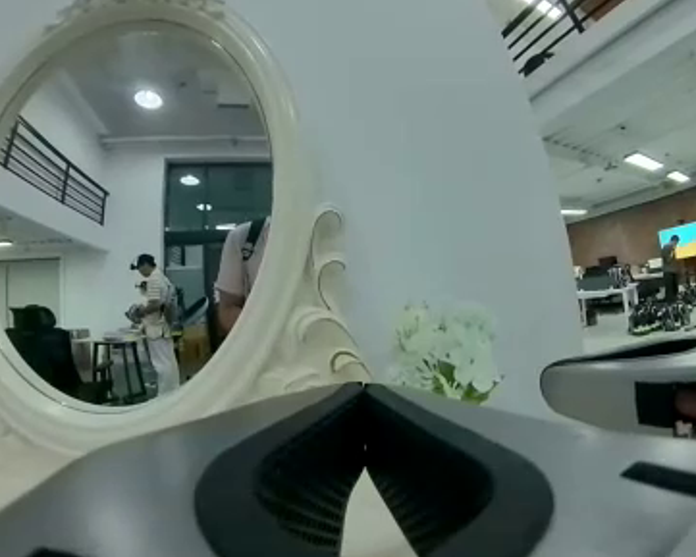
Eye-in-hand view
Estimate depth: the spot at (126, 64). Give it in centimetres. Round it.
32 centimetres
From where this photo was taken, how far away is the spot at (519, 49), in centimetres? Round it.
260 centimetres
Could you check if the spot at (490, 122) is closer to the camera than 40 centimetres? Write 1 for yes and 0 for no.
0
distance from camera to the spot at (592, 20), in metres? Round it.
1.76 metres
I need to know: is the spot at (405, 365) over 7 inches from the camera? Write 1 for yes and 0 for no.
1
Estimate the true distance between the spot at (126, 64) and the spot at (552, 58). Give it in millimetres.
3463 millimetres
